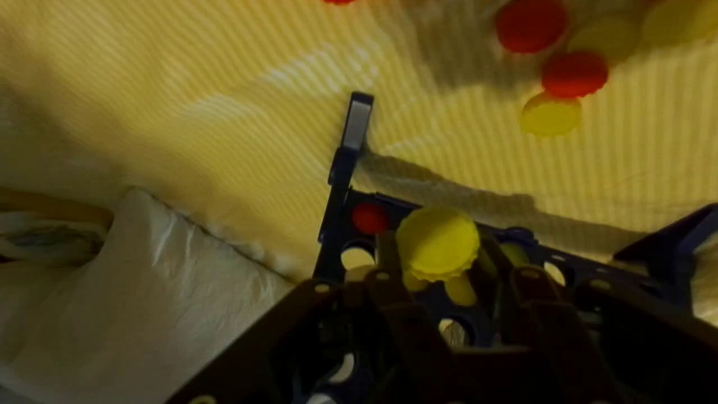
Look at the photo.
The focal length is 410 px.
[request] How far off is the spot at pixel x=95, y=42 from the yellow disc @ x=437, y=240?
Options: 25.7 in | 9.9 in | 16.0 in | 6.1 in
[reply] 9.9 in
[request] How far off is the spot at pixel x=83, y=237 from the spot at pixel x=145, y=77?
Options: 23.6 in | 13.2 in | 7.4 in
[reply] 13.2 in
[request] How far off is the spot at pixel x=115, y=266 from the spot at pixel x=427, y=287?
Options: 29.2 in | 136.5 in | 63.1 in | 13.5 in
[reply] 13.5 in
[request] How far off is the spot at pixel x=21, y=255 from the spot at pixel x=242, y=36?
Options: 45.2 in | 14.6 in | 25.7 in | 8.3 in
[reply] 25.7 in
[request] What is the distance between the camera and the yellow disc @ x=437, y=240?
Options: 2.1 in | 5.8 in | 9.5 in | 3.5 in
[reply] 5.8 in
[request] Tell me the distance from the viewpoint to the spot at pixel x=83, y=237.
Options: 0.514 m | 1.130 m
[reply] 0.514 m
